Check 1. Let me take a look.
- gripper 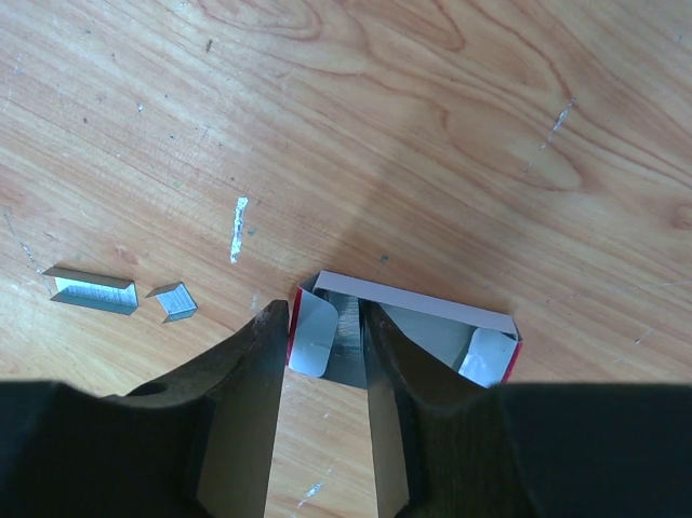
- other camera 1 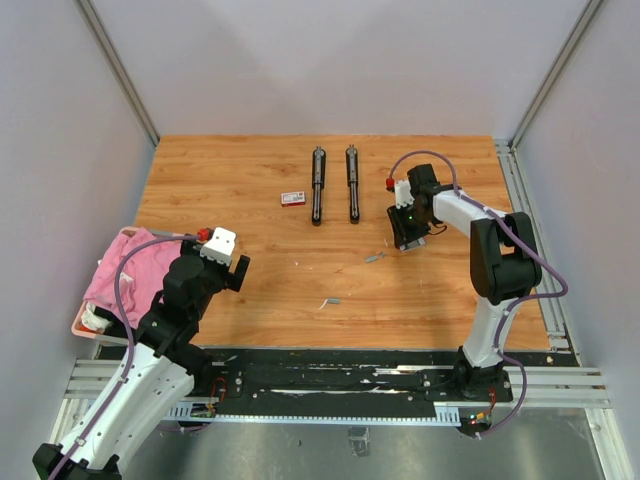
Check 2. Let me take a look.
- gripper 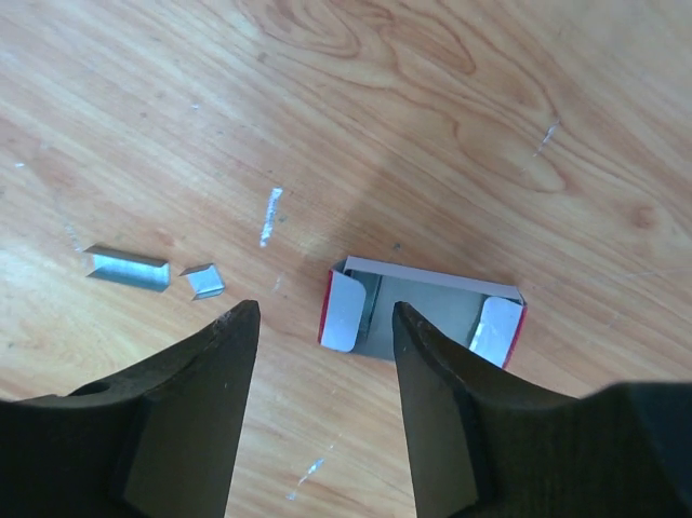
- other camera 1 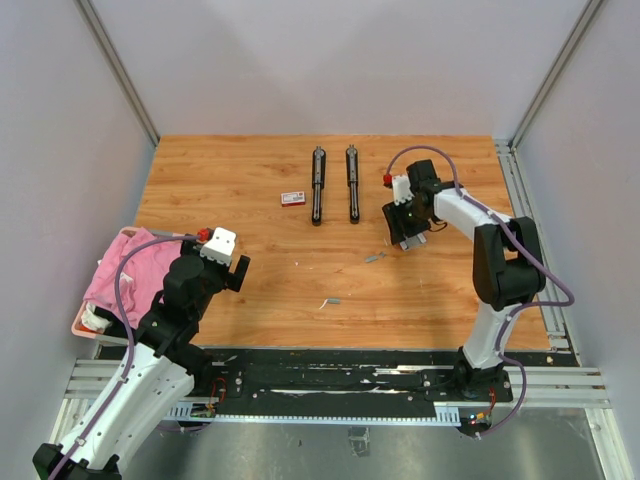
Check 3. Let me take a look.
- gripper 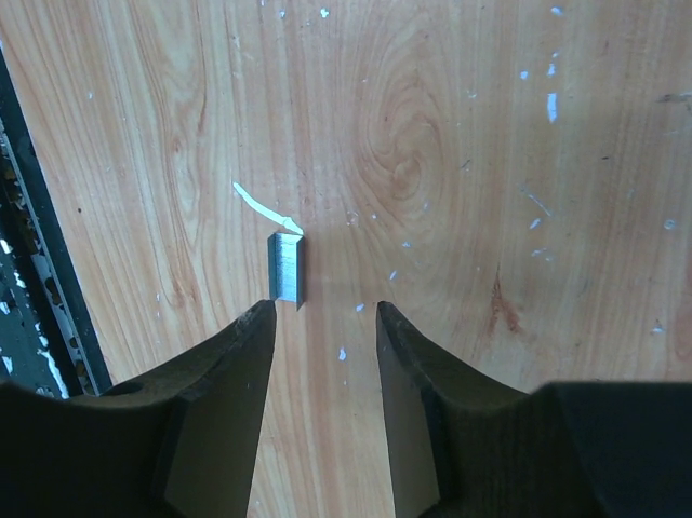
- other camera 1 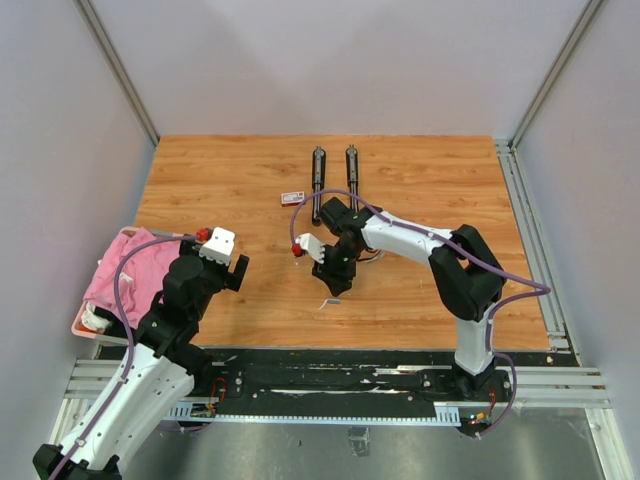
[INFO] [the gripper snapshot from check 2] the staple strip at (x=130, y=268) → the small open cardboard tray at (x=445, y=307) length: 0.135 metres
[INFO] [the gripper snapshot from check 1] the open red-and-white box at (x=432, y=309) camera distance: 0.141 metres
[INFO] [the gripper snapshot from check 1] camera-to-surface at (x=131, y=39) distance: 0.120 metres
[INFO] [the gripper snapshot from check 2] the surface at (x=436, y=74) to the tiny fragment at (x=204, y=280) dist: 0.123 metres
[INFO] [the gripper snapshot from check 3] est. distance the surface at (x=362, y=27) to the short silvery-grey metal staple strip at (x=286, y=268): 0.093 metres
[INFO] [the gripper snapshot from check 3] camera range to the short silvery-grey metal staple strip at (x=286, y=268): 0.175 metres
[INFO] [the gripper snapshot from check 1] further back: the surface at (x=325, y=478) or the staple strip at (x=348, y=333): The surface at (x=325, y=478)
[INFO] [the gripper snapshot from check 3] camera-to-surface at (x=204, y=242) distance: 0.183 metres
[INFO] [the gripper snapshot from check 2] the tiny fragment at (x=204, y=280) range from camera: 0.181 metres
